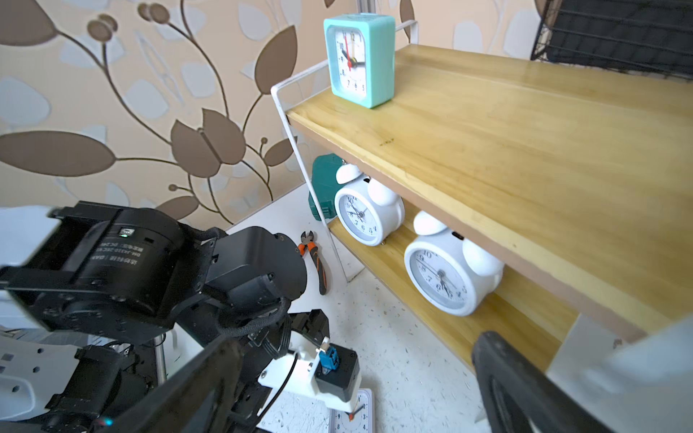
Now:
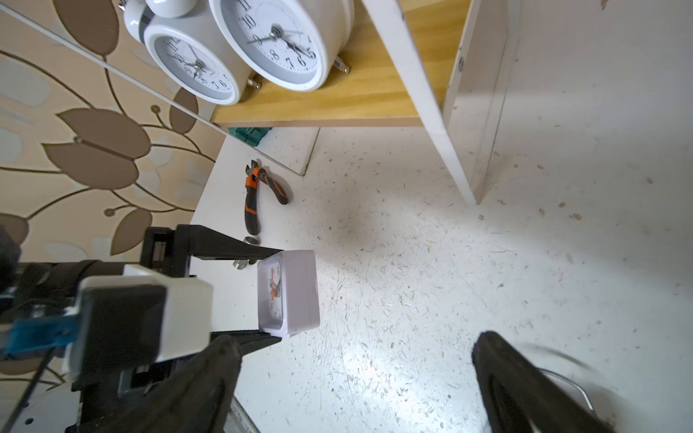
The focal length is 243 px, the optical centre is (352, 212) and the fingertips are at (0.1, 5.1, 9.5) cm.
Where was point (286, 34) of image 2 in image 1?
[444, 278]
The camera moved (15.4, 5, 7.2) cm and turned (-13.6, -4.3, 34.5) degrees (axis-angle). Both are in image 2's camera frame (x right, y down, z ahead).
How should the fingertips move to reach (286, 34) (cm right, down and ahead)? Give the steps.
In image 1: (444, 278)
Lens distortion: small
Without the rotation = (444, 278) rotated by (13.6, 4.3, -34.5) degrees = (469, 153)
Disparity in x = 469 − 286 = 183 px
Pixels from centre = 469 − 352 = 117 px
Depth = (focal length × move right − pixels from centre × move ahead) / disparity = (243 × 15.4 − 117 × 7.2) / 183 = (3742.2 − 842.4) / 183 = 2899.8 / 183 = 15.8 cm
Right of the camera ≈ -4.3 cm
Down from the camera ≈ -10.8 cm
From the fingertips = (right, down, depth) − fingertips = (-4.3, -10.8, 15.8) − (0.1, 5.1, 9.5) = (-4.4, -15.9, 6.3) cm
Between the fingers? no
